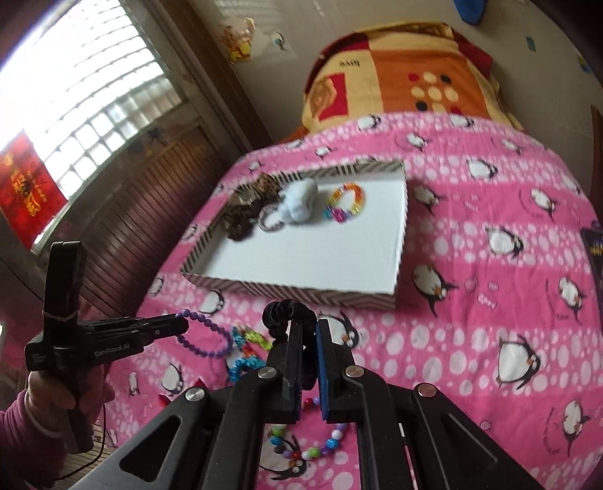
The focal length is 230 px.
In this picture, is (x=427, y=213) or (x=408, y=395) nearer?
(x=408, y=395)

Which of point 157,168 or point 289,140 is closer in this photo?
point 157,168

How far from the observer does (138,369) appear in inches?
11.66

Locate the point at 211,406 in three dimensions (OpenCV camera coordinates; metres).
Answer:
(-0.031, 0.046, 0.063)

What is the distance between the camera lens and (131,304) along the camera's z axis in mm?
493

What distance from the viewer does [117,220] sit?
44.3 centimetres

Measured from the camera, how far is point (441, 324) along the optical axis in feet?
0.612

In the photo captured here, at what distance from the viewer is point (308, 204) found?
332 mm

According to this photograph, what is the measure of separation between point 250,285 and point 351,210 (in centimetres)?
17.3

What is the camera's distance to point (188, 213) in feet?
2.131

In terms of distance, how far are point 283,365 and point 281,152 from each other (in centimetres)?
54.7

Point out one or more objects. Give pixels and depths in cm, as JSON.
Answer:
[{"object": "black scrunchie", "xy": [284, 315], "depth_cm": 13.1}]

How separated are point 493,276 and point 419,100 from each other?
16.15 inches

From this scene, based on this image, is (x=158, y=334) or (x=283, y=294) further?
(x=283, y=294)

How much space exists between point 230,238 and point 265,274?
12.2 cm

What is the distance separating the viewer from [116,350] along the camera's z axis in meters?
0.124

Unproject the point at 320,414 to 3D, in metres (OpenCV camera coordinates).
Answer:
(0.015, 0.132, 0.180)

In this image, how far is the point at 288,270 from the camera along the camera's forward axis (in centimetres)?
30.2
